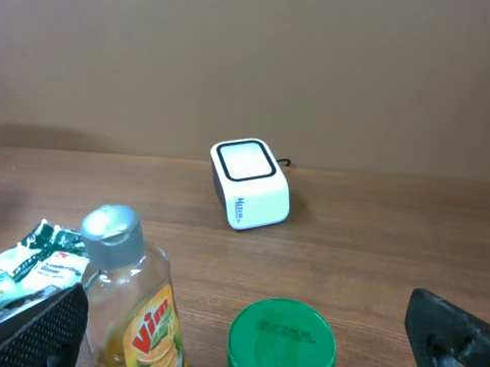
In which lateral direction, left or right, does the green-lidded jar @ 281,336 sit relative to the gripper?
right
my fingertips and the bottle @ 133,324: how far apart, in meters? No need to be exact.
0.13
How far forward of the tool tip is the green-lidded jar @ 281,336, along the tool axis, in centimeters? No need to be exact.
7
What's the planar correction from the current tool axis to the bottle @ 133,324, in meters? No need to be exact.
left by 0.07, down by 0.08
